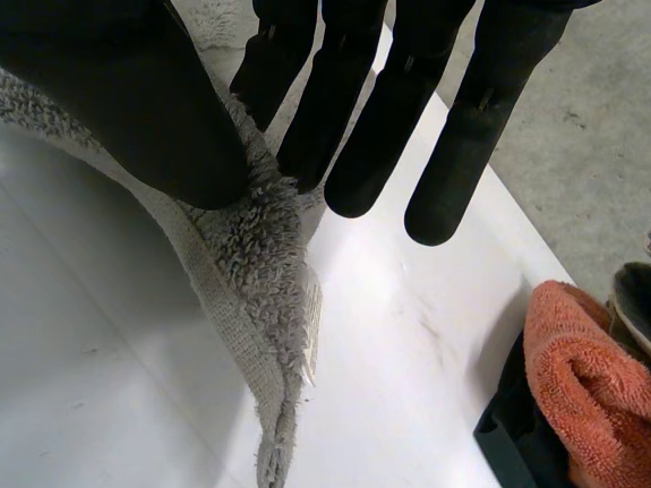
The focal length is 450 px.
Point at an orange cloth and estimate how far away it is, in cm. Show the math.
Position in the image: (598, 396)
Endpoints: (546, 416), (647, 371)
Apparent size = sqrt((647 - 546)^2 + (416 - 371)^2) = 111 px
True size ≈ 5.1 cm
Depth = focal length * true size / apparent size = 450 * 5.1 / 111 = 20.7 cm
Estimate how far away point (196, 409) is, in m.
0.15
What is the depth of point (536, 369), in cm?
23.7
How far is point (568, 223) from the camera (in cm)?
56.9
